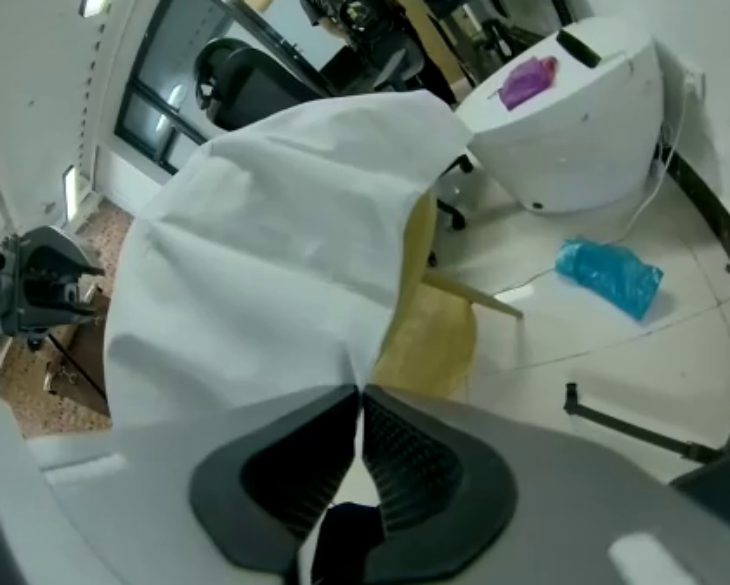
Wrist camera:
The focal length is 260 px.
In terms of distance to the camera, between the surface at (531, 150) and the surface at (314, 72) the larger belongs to the surface at (314, 72).
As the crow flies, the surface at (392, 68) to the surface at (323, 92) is 211.1 cm.
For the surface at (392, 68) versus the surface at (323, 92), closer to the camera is the surface at (392, 68).
